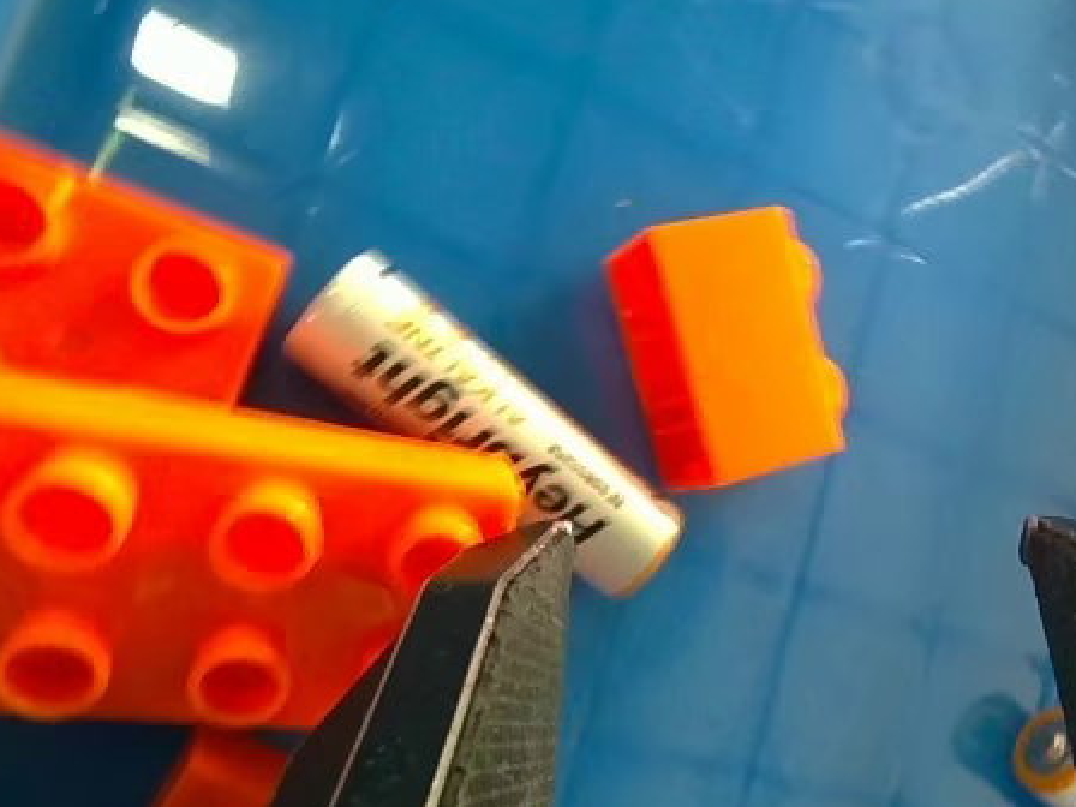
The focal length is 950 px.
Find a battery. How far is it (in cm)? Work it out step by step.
Location: (373, 337)
Edges: (322, 294), (647, 575)
Size in pixels = √((647 - 322)² + (575 - 294)²) = 430 px
True size ≈ 4.6 cm
Distance from the camera = focal length · true size / size in pixels = 950 · 4.6 / 430 = 10.2 cm
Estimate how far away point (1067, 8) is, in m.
0.158
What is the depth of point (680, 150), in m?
0.126
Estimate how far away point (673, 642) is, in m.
0.125
